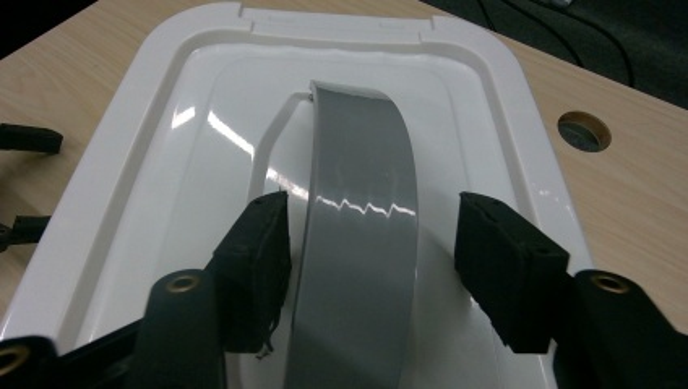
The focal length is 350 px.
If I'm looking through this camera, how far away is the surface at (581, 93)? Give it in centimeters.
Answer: I'd estimate 36.0 centimeters.
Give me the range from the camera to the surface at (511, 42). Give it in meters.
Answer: The camera is 0.396 meters from the surface at (511, 42).
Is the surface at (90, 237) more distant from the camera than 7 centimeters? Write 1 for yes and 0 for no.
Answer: 1
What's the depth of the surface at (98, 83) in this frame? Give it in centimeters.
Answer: I'd say 36.4 centimeters.
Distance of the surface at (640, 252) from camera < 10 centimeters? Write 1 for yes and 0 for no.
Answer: 0
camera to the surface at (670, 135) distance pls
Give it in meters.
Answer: The surface at (670, 135) sits about 0.336 meters away.
